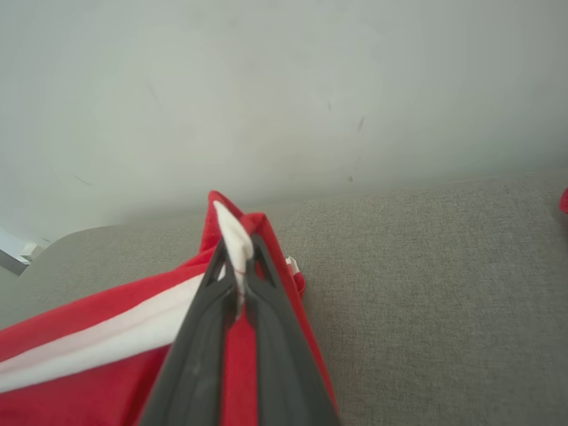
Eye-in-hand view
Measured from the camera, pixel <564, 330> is 13.5 centimeters away.
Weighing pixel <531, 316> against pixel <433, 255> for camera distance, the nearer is pixel <531, 316>.
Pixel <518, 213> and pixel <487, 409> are 11.5 centimeters apart.
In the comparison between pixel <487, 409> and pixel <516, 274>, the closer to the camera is pixel <487, 409>.
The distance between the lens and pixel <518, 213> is 18.4 centimeters.
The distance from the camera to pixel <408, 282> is 16.6 centimeters.
